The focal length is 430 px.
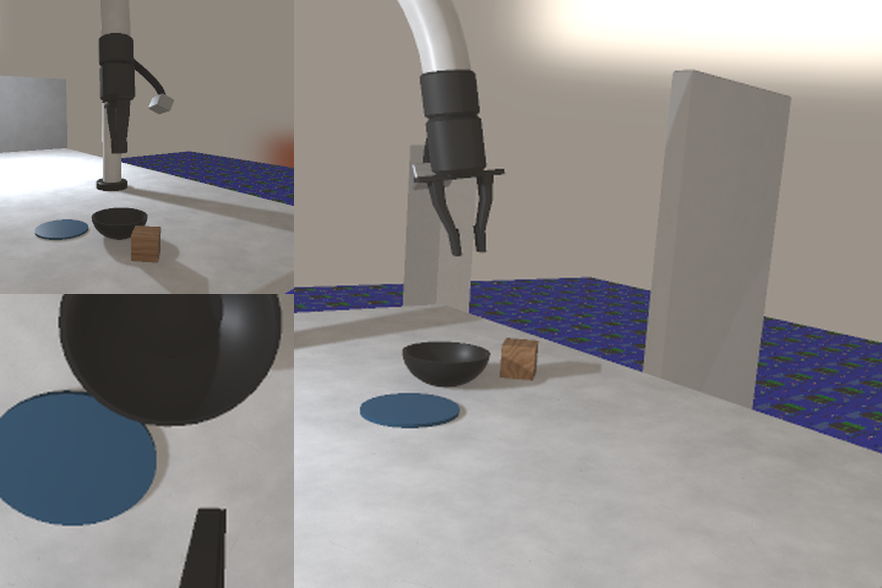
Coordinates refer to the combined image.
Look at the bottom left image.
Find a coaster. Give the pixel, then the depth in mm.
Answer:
(68, 458), 277 mm

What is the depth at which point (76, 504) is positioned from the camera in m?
0.30

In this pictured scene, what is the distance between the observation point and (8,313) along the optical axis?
0.754ft

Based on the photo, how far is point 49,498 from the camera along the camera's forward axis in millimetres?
295

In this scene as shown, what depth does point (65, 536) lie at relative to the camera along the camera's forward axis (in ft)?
1.05

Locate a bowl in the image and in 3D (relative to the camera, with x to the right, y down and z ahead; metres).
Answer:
(170, 323), at (0.013, -0.063, 0.225)

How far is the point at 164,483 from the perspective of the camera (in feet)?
0.96
